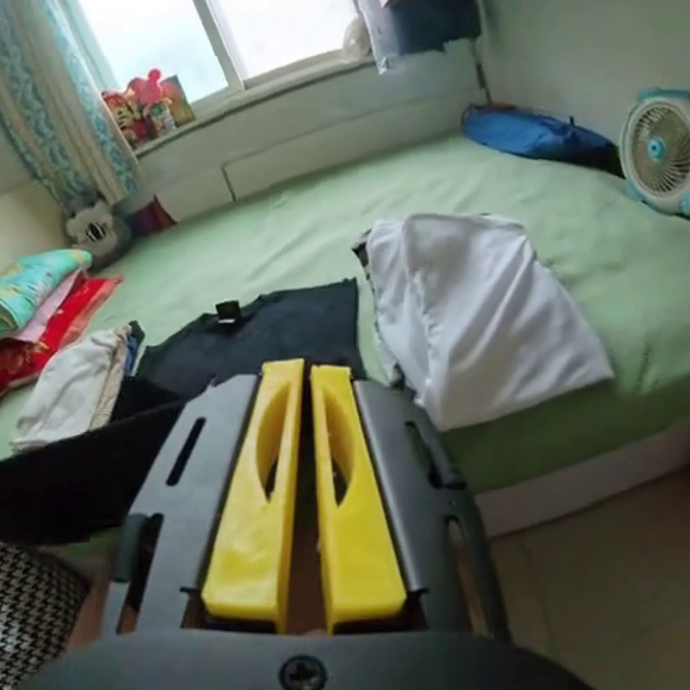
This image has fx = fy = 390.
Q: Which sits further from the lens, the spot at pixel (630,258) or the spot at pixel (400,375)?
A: the spot at pixel (630,258)
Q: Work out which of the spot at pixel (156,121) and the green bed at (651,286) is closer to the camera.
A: the green bed at (651,286)
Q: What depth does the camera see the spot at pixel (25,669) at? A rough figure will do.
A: about 0.57 meters
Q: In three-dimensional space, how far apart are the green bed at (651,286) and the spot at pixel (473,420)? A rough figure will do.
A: about 0.46 meters
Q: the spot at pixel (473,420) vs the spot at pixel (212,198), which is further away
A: the spot at pixel (212,198)
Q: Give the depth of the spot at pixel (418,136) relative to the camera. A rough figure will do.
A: about 1.98 meters
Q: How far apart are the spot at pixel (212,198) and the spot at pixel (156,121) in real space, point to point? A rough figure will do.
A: about 0.56 meters
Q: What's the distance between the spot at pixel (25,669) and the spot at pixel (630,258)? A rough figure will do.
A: about 1.74 meters
